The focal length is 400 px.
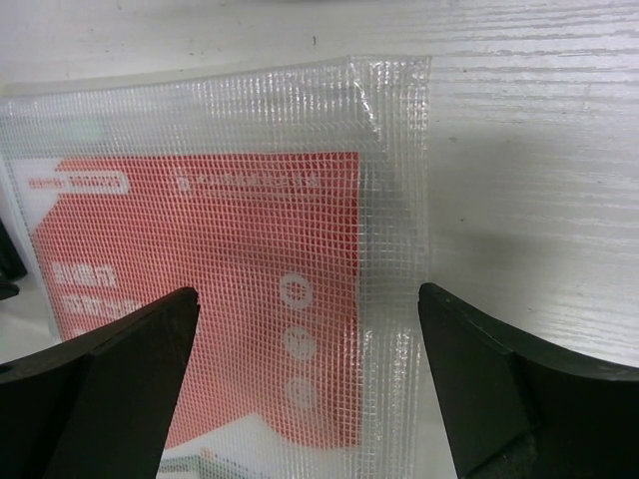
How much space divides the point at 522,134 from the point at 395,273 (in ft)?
0.22

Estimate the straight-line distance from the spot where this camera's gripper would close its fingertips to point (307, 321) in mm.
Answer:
34

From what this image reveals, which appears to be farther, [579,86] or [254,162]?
[254,162]

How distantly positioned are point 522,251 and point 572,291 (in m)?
0.02

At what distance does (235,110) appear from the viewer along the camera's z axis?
0.546 feet

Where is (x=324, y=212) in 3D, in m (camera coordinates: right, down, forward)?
(0.001, -0.012, 0.162)

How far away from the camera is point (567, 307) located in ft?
0.44

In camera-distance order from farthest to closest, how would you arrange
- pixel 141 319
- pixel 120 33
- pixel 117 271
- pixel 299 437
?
pixel 117 271 → pixel 299 437 → pixel 120 33 → pixel 141 319

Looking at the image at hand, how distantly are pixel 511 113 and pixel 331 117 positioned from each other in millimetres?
63

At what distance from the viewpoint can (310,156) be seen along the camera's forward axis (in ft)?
0.52

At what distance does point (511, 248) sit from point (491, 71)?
60 mm

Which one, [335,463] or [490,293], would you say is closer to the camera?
[490,293]

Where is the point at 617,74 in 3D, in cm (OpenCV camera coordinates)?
(8.6, -4.9, 11.4)

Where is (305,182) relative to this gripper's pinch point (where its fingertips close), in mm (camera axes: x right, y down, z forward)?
(-2, -44, 13)

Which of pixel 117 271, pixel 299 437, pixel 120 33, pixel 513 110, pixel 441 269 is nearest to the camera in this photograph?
pixel 513 110

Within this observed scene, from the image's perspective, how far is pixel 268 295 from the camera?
183 millimetres

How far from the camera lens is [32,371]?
0.07 m

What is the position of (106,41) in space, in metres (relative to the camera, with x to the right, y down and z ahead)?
(-0.102, -0.095, 0.184)

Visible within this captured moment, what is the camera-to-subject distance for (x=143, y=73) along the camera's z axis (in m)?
0.18

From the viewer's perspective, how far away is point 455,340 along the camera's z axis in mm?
108

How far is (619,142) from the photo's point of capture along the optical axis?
11.8cm

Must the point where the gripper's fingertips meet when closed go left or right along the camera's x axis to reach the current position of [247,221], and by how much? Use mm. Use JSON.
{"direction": "left", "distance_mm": 28}

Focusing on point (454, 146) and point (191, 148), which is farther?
point (191, 148)

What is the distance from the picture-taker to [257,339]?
0.636 feet

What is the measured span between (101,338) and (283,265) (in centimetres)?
9.1

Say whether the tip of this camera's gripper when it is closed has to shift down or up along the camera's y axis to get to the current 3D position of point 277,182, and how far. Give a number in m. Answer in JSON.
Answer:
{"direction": "up", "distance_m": 0.045}

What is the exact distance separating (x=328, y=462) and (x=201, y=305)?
103 mm
